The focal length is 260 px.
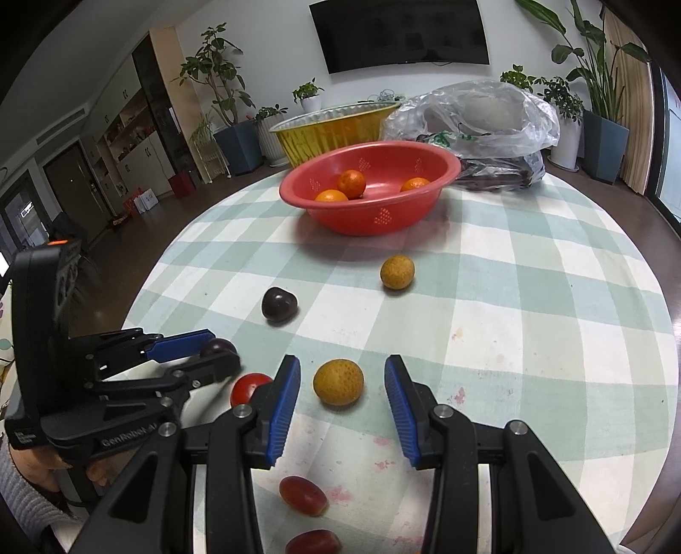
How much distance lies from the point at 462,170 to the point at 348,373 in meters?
0.295

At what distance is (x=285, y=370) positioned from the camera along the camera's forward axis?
107 mm

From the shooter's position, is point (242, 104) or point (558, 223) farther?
point (242, 104)

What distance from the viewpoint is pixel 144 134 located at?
2.319 m

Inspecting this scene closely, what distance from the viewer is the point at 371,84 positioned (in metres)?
1.678

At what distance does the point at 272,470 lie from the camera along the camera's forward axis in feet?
0.407

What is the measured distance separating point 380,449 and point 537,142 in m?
0.327

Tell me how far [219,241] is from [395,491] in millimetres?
353

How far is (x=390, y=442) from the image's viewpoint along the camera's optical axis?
12.5cm

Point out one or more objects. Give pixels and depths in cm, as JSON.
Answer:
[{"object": "pebbly yellow fruit", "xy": [338, 382], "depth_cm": 13.5}]

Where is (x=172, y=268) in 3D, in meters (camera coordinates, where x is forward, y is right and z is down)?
(0.320, -0.245, -0.040)

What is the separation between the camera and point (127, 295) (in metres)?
1.420

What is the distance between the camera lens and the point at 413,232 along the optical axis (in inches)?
9.81

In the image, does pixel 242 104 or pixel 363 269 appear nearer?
pixel 363 269

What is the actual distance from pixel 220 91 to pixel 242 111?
35.9 centimetres

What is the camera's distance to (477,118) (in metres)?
0.308

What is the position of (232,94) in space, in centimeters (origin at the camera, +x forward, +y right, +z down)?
(179.9, -105.2, -194.2)

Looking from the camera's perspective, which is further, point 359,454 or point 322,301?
point 322,301
